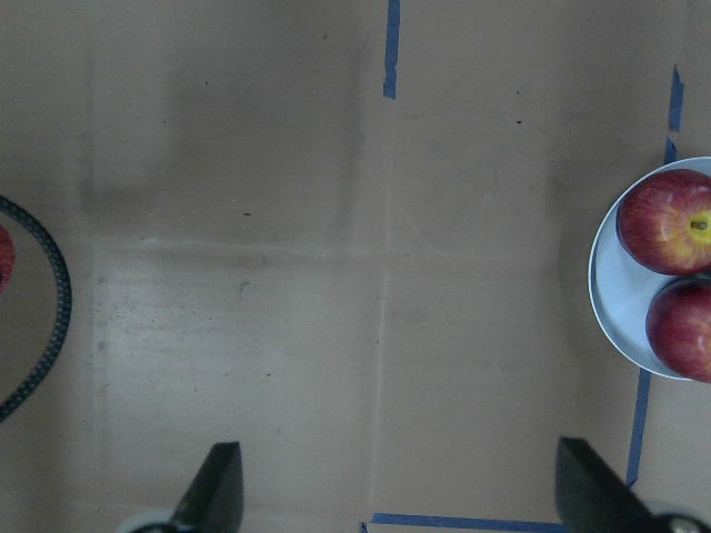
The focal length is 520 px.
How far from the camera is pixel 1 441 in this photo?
46.7 cm

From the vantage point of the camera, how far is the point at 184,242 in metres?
0.444

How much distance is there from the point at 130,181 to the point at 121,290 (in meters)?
0.095

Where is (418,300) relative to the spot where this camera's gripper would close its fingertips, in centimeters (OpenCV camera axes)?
(4.1, -3.0, 28.5)

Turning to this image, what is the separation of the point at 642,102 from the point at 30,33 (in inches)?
20.10

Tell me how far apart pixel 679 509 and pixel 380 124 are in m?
0.434

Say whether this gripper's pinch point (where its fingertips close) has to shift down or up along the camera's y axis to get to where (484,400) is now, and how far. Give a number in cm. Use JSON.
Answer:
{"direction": "down", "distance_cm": 5.9}

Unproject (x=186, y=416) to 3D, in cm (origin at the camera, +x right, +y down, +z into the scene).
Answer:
(-15.3, 13.3, 46.1)

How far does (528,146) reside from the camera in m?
0.429

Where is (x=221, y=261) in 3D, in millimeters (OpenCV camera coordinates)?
(-117, -6, 445)

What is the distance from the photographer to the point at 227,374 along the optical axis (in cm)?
45.6

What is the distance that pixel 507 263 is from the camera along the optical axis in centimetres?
44.1

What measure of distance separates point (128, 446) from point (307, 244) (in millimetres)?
246

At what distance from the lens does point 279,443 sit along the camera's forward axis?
0.462 metres

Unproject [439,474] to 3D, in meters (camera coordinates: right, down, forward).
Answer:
(0.074, 0.186, 0.463)

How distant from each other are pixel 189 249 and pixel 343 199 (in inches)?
5.51

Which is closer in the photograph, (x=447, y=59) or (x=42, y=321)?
(x=447, y=59)

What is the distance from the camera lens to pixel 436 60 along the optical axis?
0.423 m

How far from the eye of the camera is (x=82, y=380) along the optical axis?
45.9 cm

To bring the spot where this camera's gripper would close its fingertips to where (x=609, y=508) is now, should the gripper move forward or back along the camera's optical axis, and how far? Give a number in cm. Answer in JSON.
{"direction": "back", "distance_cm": 4.7}

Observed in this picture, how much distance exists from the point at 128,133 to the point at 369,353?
27.8 cm

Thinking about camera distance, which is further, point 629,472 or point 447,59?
point 629,472

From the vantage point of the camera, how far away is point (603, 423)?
1.492ft

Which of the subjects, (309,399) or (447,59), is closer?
(447,59)

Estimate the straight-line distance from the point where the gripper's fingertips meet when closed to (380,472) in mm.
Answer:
328
